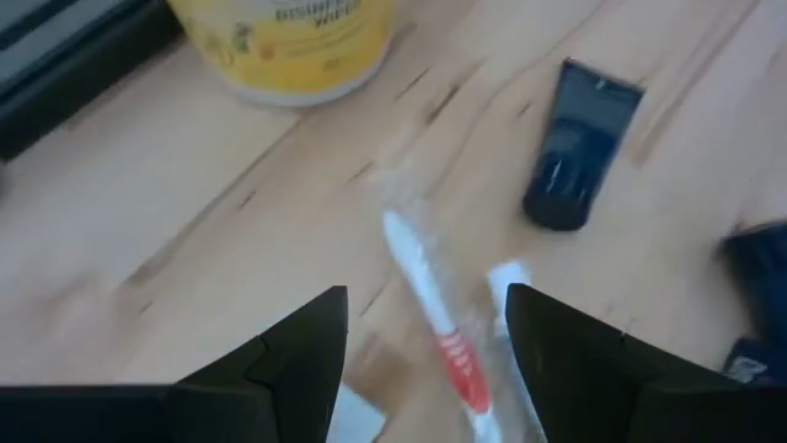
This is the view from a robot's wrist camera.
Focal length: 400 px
Q: If the photo is trimmed a little at a time from the bottom, which of the red-white wrapped toothbrush at x=423, y=302 or the black tube at x=579, y=179 gets cut off first?
A: the red-white wrapped toothbrush
Q: If the picture loses rows of pixels from its top, does the red-white wrapped toothbrush at x=423, y=302 outlast the black tube at x=579, y=179?
A: yes
Q: Rotate the picture so its right edge becomes the top. Is the black tube at x=579, y=179 now below or above the red-white wrapped toothbrush at x=423, y=302?
A: above
Q: With x counting up from the image's left edge, would assigning the red-white wrapped toothbrush at x=423, y=302's x to the black tube at x=579, y=179 by mistake give an x that is too large or too small?
A: too small
